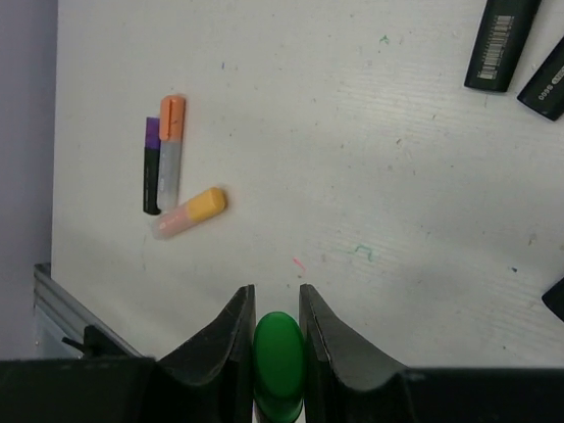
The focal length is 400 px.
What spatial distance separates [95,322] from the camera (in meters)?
0.560

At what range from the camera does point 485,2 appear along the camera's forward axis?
0.235 meters

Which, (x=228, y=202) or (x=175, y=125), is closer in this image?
(x=228, y=202)

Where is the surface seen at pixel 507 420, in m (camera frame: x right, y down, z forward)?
(0.017, 0.016, 0.030)

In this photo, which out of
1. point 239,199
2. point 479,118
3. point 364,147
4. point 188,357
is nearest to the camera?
point 188,357

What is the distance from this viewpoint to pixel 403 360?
27.9cm

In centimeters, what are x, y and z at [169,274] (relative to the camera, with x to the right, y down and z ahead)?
(-12.6, 7.0, 44.7)

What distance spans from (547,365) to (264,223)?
225 mm

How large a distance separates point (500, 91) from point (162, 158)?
314 mm

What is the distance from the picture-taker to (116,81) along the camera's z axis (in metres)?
0.491

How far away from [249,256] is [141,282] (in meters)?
0.189

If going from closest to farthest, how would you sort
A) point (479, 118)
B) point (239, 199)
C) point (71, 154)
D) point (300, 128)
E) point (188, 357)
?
point (188, 357), point (479, 118), point (300, 128), point (239, 199), point (71, 154)

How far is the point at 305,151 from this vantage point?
322mm

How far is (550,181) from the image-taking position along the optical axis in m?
0.219

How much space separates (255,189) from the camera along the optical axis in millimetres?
358

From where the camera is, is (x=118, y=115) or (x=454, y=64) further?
(x=118, y=115)

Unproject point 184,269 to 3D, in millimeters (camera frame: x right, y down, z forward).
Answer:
(-105, 62, 430)

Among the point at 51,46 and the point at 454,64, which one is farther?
the point at 51,46

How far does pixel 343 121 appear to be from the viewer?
0.979ft

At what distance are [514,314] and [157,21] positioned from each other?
42.7 cm

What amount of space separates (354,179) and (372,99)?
57 mm

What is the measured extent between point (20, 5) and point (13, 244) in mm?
357

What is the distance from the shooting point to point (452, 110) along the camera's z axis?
250 millimetres
